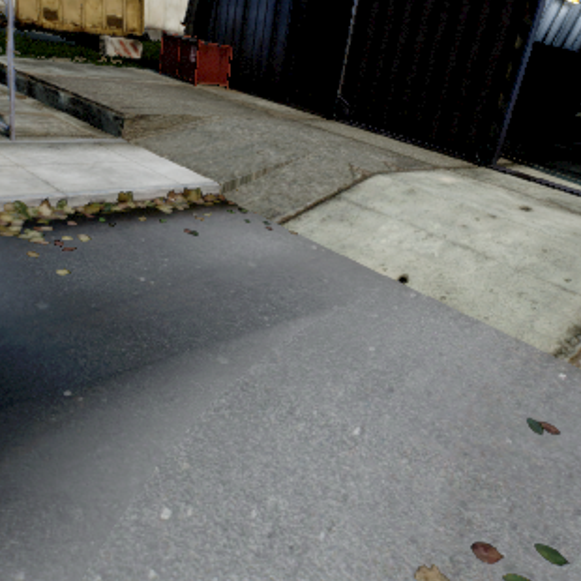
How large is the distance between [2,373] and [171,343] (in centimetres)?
139

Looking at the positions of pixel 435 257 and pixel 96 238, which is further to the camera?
pixel 435 257

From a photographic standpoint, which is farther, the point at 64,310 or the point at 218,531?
the point at 64,310

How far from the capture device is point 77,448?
13.1 feet

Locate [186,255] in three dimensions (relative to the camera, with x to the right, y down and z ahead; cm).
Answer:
(-127, -42, 737)

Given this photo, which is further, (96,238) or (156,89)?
(156,89)

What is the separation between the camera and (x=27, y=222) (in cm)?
752

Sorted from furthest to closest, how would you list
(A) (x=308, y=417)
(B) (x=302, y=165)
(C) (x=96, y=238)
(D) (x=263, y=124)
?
(D) (x=263, y=124) → (B) (x=302, y=165) → (C) (x=96, y=238) → (A) (x=308, y=417)

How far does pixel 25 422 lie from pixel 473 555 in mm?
3080

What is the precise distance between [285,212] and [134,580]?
6854 mm

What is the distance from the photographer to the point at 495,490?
428 centimetres

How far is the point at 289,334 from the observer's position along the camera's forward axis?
234 inches

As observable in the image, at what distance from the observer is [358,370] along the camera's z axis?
5.53m

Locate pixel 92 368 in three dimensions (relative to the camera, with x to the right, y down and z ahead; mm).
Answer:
(-1592, 628, 4871)

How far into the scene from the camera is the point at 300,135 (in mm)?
12537

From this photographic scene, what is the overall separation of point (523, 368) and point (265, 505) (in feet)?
11.4

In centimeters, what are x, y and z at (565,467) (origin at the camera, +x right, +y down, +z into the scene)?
(217, 139, 466)

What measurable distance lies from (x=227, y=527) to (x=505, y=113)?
11308mm

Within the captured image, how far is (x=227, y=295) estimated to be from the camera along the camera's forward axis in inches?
257

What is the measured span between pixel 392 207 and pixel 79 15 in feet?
73.4

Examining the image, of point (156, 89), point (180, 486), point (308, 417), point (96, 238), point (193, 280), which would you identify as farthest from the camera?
point (156, 89)

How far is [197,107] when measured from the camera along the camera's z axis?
13.6 metres

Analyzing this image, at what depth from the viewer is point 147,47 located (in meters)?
31.9
